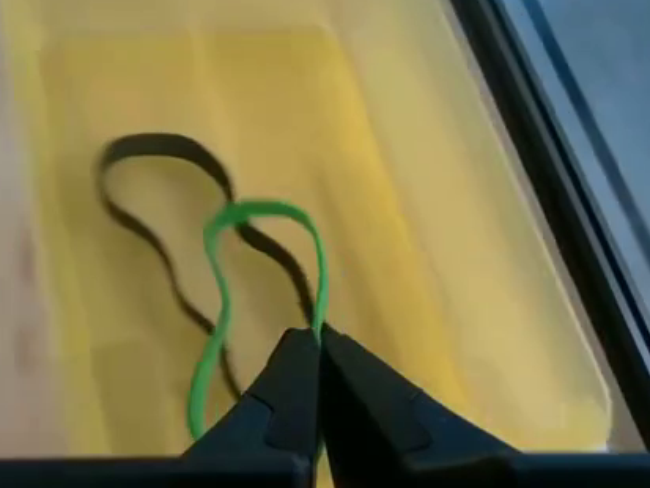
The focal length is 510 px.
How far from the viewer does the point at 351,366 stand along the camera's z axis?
8.5 cm

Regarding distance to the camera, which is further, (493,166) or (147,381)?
(493,166)

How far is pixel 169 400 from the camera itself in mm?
202

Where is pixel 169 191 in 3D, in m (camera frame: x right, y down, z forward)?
(-0.073, -0.025, 0.234)

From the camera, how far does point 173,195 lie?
23.4 centimetres

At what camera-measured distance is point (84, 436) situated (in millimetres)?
185

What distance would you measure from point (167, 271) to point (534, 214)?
20.3 centimetres

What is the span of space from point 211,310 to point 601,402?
0.20m

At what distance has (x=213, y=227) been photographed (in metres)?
0.23

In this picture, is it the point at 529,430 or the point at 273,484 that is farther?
the point at 529,430

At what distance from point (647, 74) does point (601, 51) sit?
0.20 m

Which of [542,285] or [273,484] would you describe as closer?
[273,484]

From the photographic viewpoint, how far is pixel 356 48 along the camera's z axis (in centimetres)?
29.4

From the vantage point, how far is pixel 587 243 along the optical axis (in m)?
0.28

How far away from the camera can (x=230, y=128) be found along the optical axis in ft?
0.84

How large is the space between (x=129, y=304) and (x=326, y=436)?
0.15 meters

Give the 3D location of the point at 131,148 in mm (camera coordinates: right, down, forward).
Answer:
(-91, -45, 234)

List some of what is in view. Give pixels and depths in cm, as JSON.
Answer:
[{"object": "bin", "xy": [424, 211], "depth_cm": 27.7}]
